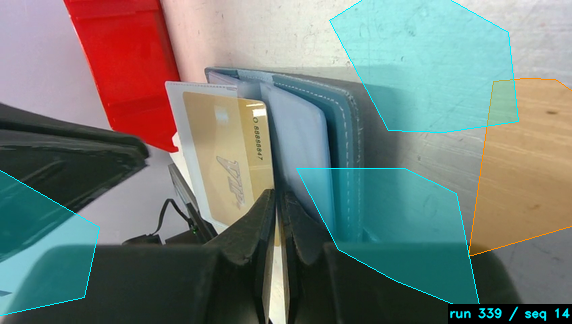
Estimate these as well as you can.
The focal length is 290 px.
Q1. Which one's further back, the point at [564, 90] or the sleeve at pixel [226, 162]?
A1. The sleeve at pixel [226, 162].

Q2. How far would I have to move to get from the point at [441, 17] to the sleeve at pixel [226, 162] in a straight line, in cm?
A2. 12.1 cm.

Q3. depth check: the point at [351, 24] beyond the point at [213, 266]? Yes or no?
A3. Yes.

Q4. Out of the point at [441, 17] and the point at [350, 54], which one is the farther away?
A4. The point at [350, 54].

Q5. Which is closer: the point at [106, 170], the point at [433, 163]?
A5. The point at [433, 163].

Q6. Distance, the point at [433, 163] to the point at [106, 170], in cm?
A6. 14.9 cm.

